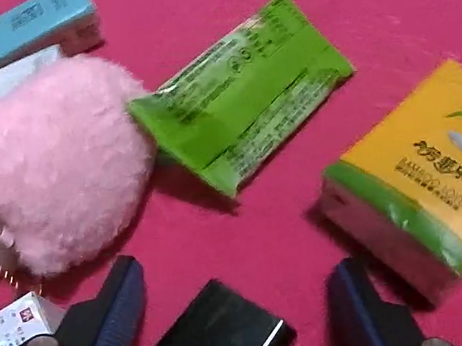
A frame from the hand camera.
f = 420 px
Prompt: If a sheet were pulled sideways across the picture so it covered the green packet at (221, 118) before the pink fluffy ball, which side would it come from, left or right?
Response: right

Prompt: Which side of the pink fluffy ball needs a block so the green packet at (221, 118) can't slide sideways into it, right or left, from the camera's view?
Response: right

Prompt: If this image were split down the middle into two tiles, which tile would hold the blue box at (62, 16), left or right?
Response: left

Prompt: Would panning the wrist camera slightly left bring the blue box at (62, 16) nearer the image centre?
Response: yes

